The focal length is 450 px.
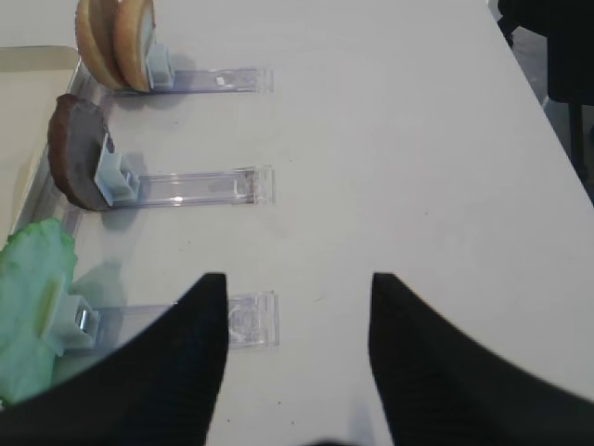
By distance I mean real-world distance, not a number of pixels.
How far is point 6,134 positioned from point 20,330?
9.29 inches

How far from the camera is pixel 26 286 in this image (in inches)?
9.54

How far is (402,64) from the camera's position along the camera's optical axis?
492 mm

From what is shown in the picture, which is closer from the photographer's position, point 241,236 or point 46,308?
point 46,308

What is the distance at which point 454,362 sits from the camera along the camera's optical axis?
0.08 m

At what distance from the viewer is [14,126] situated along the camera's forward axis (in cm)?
40.6

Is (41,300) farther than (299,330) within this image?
No

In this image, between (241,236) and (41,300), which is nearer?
(41,300)

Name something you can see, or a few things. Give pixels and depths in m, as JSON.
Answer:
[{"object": "lettuce leaf", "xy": [32, 296], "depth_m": 0.248}]

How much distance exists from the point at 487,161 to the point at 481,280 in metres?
0.12

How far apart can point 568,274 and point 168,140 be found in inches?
13.62

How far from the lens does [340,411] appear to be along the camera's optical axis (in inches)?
10.94

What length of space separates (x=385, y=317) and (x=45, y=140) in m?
0.39

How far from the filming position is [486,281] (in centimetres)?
33.4

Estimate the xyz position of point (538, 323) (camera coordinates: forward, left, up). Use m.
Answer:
(0.315, -0.165, -0.079)

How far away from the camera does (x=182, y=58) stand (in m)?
0.49

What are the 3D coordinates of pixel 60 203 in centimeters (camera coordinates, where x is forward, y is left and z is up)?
(35.8, 18.7, 0.5)

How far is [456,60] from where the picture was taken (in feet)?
1.63
